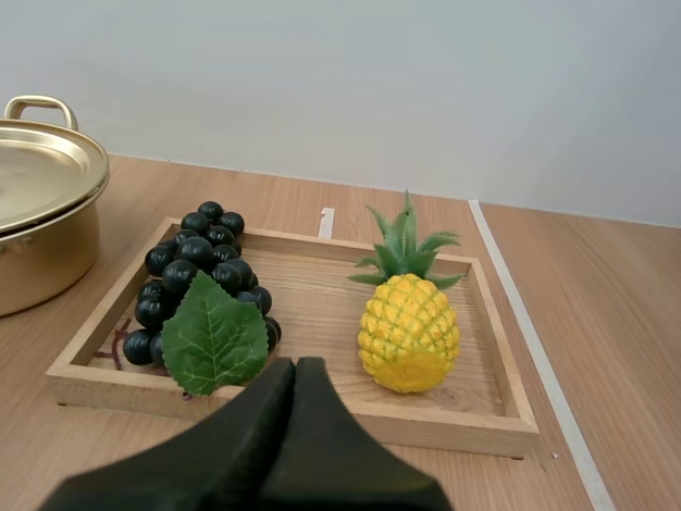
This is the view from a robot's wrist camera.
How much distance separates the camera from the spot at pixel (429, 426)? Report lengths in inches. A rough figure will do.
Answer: I'd say 9 in.
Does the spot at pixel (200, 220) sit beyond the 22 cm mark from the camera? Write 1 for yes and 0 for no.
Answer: 1
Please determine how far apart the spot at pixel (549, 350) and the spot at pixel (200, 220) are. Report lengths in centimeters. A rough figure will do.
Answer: My estimate is 27 cm.
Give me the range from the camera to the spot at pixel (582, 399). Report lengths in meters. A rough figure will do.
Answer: That's 0.27 m.
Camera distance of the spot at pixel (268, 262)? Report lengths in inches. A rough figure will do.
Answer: That's 13 in.
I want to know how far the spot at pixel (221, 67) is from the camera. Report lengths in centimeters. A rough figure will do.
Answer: Roughly 42 cm from the viewpoint.
